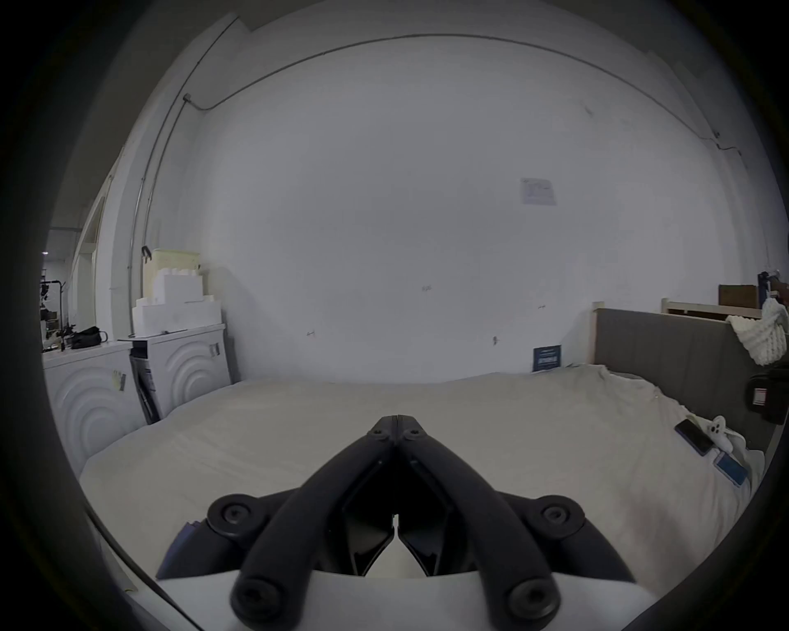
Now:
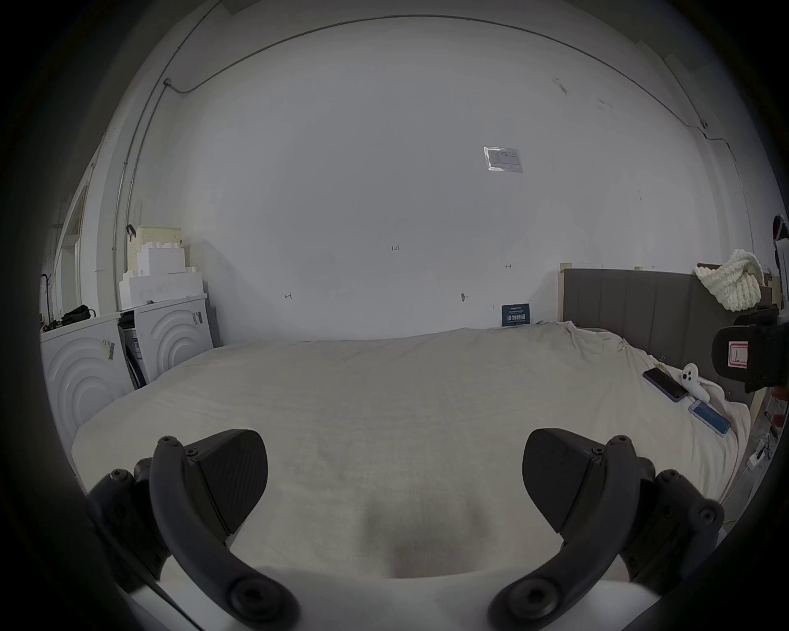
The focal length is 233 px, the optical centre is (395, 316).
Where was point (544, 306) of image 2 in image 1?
[575, 347]
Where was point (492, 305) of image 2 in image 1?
[524, 348]
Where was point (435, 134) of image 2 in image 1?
[466, 164]
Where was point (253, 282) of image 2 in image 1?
[274, 316]
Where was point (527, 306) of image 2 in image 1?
[558, 348]
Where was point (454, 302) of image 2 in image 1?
[485, 346]
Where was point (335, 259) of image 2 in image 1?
[362, 298]
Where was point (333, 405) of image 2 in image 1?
hidden
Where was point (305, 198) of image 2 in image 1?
[329, 230]
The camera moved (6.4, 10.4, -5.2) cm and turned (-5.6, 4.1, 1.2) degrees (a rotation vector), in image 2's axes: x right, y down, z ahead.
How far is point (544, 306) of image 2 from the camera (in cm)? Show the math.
In image 1: (575, 347)
Lens distortion: too large to triangulate
Depth ~ 117.6 cm
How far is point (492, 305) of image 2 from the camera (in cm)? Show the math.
In image 1: (524, 348)
Lens distortion: too large to triangulate
Depth ~ 119.9 cm
